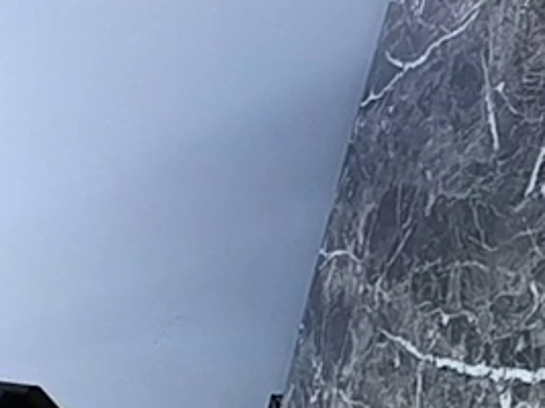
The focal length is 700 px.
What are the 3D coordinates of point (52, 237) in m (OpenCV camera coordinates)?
(-0.246, 0.034, 0.755)

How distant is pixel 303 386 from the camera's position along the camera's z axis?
2.215 feet

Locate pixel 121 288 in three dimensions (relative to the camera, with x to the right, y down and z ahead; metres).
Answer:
(-0.170, 0.092, 0.769)

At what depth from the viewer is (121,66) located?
2.435ft

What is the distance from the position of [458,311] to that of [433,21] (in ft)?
0.898

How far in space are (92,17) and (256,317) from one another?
380 millimetres

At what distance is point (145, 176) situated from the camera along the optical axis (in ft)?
2.485

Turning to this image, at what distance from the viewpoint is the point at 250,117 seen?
75.9 centimetres

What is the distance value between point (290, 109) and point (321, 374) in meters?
0.294

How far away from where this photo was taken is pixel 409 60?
593mm

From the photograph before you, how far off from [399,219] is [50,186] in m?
0.414

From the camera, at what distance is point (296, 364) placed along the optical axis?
723 millimetres

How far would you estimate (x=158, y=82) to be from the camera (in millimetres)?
748

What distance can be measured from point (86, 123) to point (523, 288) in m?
0.556

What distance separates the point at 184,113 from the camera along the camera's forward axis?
2.473ft

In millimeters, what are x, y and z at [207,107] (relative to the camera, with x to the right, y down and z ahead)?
(-72, -105, 755)

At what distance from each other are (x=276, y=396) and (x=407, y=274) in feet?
1.276

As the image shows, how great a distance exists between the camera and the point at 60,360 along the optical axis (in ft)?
2.535
